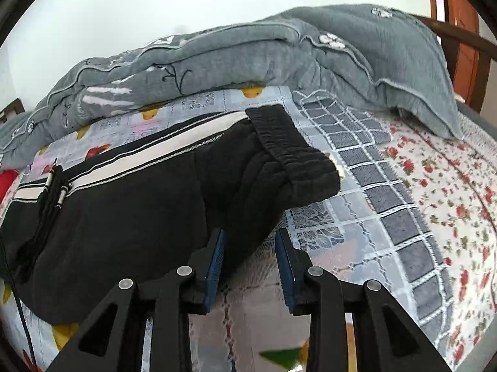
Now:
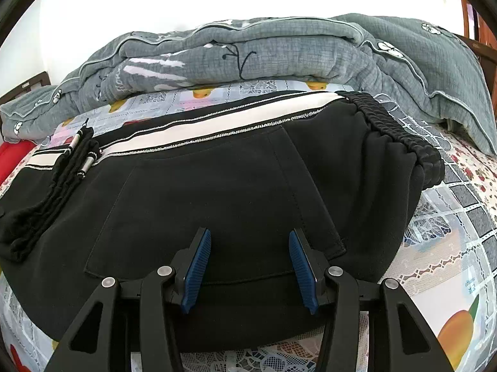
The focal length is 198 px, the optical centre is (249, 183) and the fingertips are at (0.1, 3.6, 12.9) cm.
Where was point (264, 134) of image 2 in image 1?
[180, 161]
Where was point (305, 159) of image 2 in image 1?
[206, 181]
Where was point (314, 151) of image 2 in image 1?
[213, 173]
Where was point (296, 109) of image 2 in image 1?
[207, 133]
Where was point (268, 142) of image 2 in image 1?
[182, 168]
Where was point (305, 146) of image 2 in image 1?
[207, 169]
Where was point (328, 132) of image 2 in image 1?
[225, 155]
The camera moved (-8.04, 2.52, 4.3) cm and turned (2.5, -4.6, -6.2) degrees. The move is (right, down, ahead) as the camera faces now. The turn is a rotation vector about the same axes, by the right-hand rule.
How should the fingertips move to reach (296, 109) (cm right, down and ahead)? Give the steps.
Same point in image 1: (207, 133)
Lens distortion: too large to triangulate
Depth by eye: about 19.4 cm
Right of the camera: about 4.9 cm
Down from the camera: about -7.9 cm
Offset = (right, down, depth) - fingertips = (4.9, -7.9, 19.4) - (0.1, 3.6, 12.9) = (4.8, -11.5, 6.5) cm
Between the fingers? no
